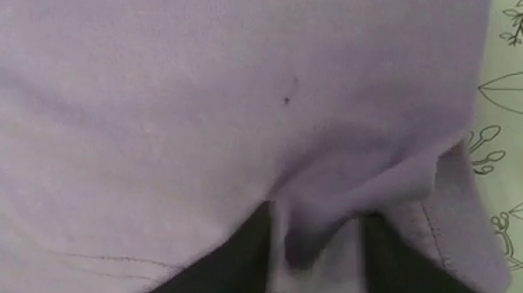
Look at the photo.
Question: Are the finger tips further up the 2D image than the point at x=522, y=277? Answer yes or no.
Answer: Yes.

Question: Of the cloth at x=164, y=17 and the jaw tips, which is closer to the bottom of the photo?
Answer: The jaw tips.

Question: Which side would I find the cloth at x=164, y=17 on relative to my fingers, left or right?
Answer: Left.

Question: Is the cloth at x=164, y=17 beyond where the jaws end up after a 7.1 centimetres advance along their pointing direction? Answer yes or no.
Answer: No.

